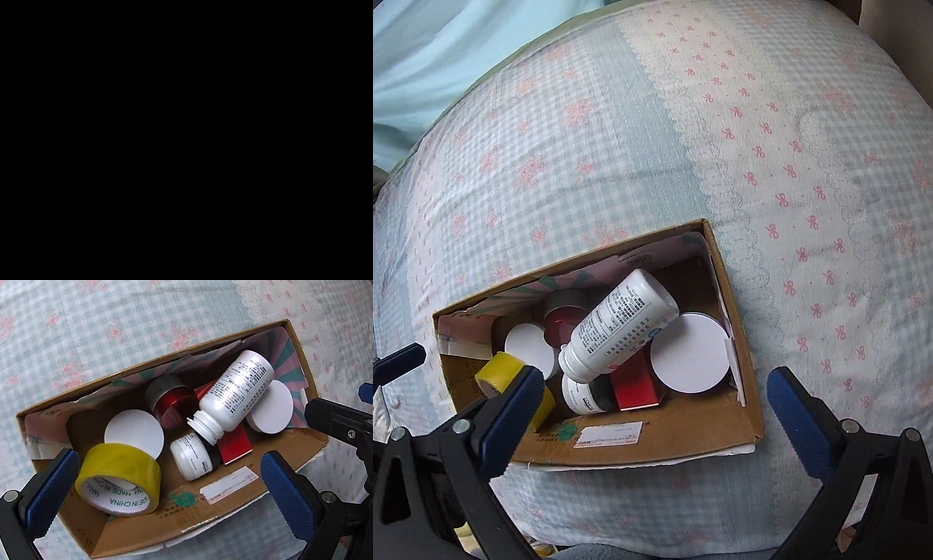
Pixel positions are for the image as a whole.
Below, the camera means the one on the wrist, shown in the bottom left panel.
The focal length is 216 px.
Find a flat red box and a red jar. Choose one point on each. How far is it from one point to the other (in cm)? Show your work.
Flat red box: pixel (236, 451), depth ~ 25.4 cm
Red jar: pixel (168, 399), depth ~ 23.2 cm
Offset across the image ~ 10.6 cm
Depth offset = 25.4 - 23.2 = 2.2 cm
Total distance = sqrt(offset across the image**2 + depth offset**2) = sqrt(10.6**2 + 2.2**2) = 10.8 cm
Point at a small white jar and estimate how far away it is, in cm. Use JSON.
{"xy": [193, 457], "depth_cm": 23.4}
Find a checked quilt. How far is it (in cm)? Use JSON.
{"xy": [100, 291], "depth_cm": 27.9}
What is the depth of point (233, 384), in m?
0.210
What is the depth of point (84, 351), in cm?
27.3
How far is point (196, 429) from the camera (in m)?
0.214
